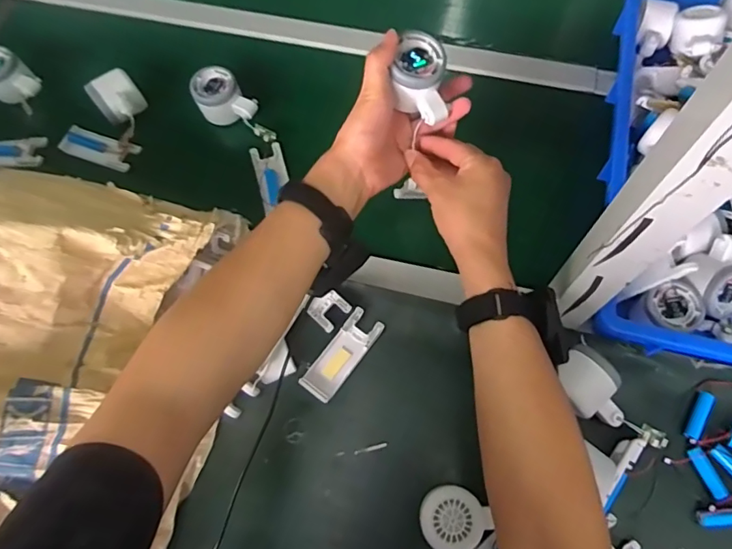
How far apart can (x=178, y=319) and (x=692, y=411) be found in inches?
20.18

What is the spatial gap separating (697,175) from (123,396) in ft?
1.254

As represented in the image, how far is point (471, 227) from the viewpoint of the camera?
43.3 centimetres

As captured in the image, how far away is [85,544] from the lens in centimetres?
28.6

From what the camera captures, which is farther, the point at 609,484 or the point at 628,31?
the point at 628,31

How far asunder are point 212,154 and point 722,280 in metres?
0.651

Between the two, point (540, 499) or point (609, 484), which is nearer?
point (540, 499)

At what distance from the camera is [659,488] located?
0.482m

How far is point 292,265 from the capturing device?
416 mm

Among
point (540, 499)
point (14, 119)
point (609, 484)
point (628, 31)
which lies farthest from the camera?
point (14, 119)

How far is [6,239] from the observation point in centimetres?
45.6

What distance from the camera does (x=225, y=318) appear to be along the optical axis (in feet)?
1.262

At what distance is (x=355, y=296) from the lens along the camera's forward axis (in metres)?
0.594

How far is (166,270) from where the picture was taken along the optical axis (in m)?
0.516

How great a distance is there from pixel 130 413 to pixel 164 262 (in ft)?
0.656

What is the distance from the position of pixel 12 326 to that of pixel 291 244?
0.874 feet

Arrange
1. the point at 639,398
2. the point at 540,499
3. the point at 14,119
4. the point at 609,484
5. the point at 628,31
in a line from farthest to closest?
the point at 14,119 → the point at 628,31 → the point at 639,398 → the point at 609,484 → the point at 540,499

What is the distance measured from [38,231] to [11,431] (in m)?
0.171

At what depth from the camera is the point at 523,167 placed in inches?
24.97

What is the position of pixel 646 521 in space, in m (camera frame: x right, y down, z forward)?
(0.273, 0.240, 0.470)

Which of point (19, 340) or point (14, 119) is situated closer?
point (19, 340)

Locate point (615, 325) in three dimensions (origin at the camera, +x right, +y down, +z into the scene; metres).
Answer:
(0.243, 0.049, 0.472)

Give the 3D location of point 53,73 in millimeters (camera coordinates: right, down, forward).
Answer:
(-495, -320, 831)
